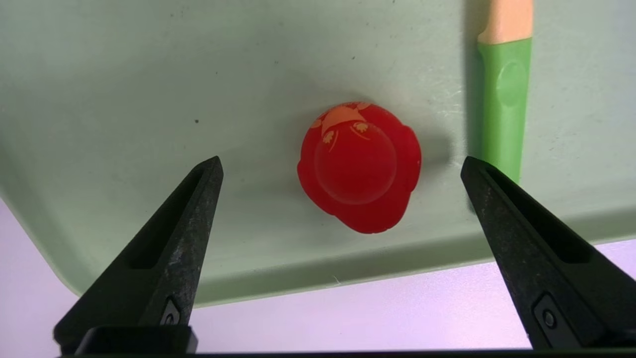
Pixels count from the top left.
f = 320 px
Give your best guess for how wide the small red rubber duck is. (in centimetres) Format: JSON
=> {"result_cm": 4.8}
